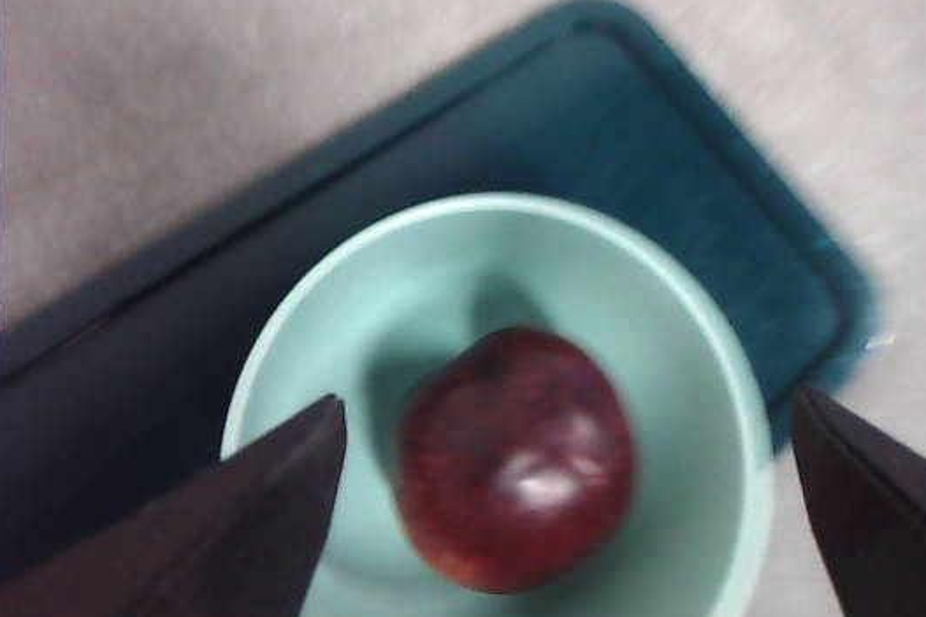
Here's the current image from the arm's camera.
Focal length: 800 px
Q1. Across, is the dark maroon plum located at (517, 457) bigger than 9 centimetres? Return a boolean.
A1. false

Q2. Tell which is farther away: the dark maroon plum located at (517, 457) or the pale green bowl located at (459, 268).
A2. the pale green bowl

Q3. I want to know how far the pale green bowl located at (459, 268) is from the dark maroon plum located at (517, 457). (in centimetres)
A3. 6 centimetres

